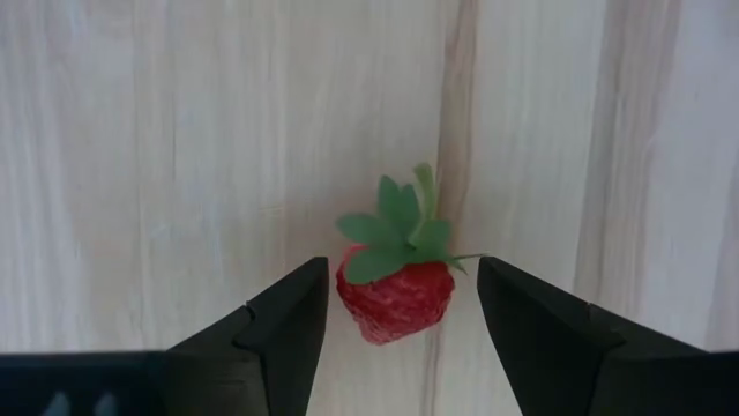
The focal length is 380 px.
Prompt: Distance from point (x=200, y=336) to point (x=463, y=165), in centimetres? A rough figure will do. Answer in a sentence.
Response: The estimated distance from point (x=200, y=336) to point (x=463, y=165) is 9 cm.

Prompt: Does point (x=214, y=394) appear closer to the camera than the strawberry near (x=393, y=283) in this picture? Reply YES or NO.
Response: YES

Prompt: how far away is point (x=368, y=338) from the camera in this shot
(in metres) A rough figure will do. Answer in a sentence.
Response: The distance between the lens and point (x=368, y=338) is 0.12 m.

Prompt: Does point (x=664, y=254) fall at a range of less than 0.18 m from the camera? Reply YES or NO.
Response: YES

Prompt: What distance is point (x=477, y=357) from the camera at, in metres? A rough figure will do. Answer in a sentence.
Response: From the viewpoint of this photo, point (x=477, y=357) is 0.12 m away.

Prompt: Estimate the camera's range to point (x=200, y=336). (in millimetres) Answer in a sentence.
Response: Point (x=200, y=336) has a depth from the camera of 62 mm.

